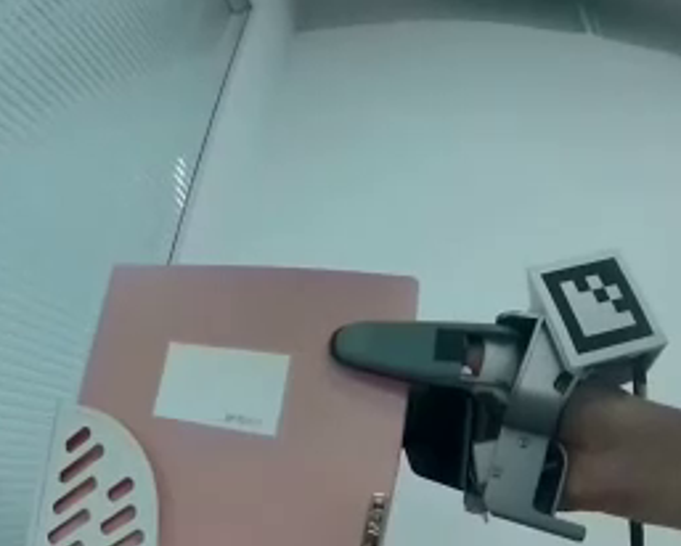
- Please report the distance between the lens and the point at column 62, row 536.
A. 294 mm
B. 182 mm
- B. 182 mm
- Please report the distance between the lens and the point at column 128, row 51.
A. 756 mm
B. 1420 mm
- A. 756 mm
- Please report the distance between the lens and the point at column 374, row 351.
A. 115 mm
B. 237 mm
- B. 237 mm
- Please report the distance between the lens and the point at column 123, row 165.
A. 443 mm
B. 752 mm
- B. 752 mm
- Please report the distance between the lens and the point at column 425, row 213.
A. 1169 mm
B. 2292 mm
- A. 1169 mm
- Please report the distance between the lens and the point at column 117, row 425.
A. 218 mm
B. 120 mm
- A. 218 mm
